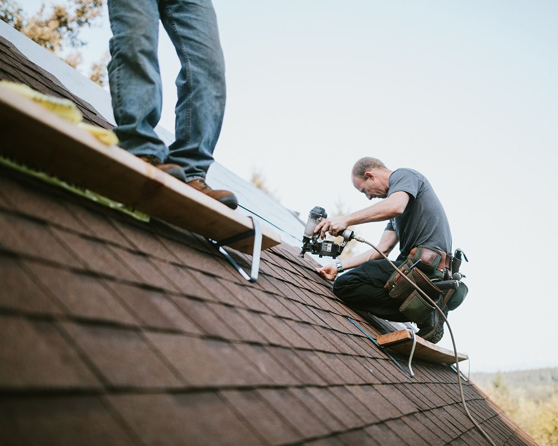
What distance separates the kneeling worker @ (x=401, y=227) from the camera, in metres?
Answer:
I'd say 3.59m.
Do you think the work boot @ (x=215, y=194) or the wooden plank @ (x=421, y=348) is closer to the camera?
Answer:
Going with the work boot.
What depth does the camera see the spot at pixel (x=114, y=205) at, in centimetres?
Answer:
182cm from the camera.
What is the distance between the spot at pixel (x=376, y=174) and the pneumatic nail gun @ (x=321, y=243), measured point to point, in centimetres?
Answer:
It's about 81cm.
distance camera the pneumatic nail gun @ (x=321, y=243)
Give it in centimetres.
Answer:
About 329cm from the camera.
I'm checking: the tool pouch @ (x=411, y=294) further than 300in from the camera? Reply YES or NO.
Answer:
NO
